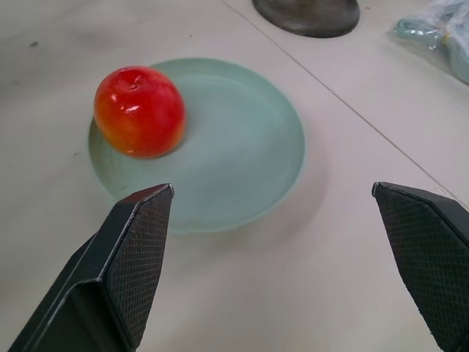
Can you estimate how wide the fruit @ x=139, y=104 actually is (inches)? That'd be about 2.7 in.
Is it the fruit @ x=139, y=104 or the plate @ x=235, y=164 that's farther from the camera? The plate sits farther back.
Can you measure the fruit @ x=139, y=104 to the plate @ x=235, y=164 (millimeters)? Approximately 101 mm.
